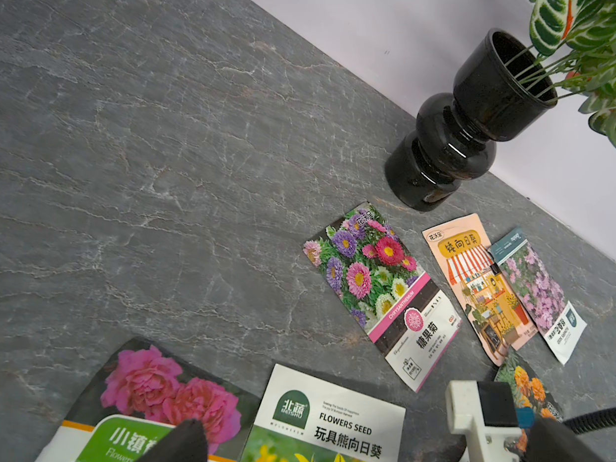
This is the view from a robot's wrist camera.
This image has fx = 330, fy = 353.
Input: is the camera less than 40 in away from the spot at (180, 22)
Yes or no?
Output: yes
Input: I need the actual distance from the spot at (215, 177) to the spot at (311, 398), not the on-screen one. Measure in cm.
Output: About 20.7 cm.
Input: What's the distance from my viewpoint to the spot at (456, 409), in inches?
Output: Estimated at 8.3 in.
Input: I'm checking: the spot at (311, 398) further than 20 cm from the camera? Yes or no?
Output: yes
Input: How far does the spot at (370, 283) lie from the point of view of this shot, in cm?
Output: 34.3 cm from the camera.
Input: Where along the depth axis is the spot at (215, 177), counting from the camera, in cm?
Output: 33.7 cm, roughly.
